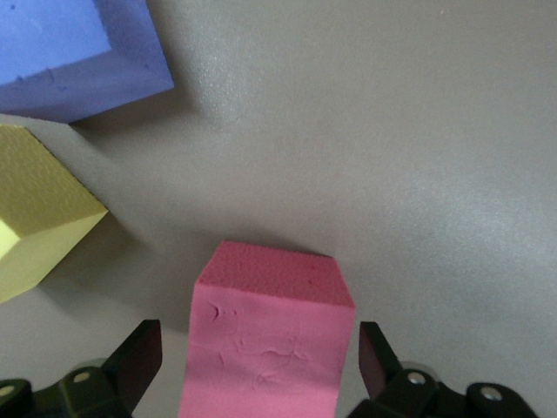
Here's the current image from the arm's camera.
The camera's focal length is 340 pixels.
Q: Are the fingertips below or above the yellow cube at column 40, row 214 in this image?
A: In the image, the fingertips are below the yellow cube at column 40, row 214.
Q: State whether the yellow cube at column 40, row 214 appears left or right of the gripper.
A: In this image, the yellow cube at column 40, row 214 sits on the gripper's left.
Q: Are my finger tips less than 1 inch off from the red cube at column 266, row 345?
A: no
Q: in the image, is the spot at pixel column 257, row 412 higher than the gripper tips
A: No.
